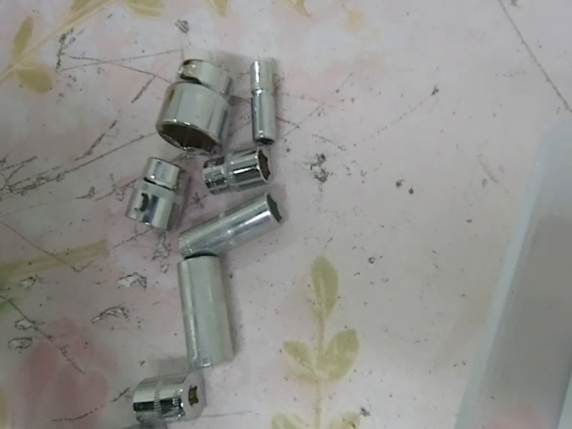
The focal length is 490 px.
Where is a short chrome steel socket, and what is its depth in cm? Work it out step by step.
Position in the image: (239, 170)
Edges: (203, 178), (269, 163)
Span in the image = sqrt((269 - 203)**2 + (178 - 163)**2) = 68 px
Actual span ~ 3.2 cm
Depth = focal length * actual span / span in the image = 490 * 3.2 / 68 = 23.1 cm
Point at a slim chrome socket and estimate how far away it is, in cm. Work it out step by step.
Position in the image: (253, 218)
Edges: (181, 253), (278, 207)
Span in the image = sqrt((278 - 181)**2 + (253 - 207)**2) = 107 px
Actual span ~ 5.0 cm
Depth = focal length * actual span / span in the image = 490 * 5.0 / 107 = 22.9 cm
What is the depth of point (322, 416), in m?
0.215
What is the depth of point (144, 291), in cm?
24.6
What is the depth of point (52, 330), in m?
0.256
